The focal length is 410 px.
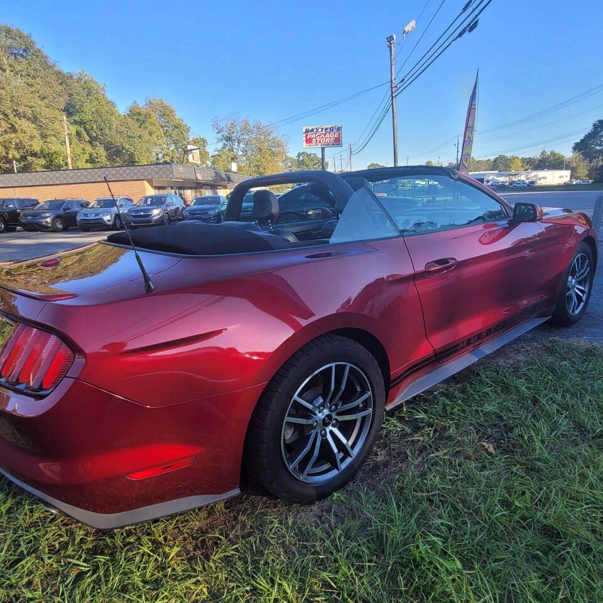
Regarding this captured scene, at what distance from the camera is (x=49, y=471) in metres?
1.32

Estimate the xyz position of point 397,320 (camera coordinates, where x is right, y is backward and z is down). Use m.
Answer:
(0.49, -2.07, 0.09)

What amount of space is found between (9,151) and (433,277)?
4419cm

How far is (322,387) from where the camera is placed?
6.10 ft

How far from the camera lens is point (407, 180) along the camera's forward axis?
3107 millimetres

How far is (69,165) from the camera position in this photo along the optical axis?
142 feet

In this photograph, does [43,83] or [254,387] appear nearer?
[254,387]

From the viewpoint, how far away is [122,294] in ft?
4.62

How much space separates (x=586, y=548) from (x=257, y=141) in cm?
6583

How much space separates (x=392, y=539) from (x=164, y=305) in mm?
1235

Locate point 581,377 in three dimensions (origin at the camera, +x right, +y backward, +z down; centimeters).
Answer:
(187, -272, 51)

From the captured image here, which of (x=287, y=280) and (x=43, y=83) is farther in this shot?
(x=43, y=83)

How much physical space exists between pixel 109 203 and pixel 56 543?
70.6ft

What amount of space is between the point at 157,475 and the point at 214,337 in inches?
20.1

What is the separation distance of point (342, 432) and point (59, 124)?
163 ft

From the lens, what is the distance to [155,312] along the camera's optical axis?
138 cm

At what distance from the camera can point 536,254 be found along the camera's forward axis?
121 inches

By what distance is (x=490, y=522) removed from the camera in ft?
5.37

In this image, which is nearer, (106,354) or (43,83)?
(106,354)

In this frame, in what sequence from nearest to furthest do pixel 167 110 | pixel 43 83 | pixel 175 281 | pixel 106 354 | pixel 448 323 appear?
pixel 106 354, pixel 175 281, pixel 448 323, pixel 43 83, pixel 167 110

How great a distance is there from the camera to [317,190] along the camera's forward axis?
3234 mm

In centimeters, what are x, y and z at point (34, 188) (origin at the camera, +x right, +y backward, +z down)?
(-2103, -3203, -887)

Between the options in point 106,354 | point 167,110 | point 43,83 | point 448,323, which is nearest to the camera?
point 106,354
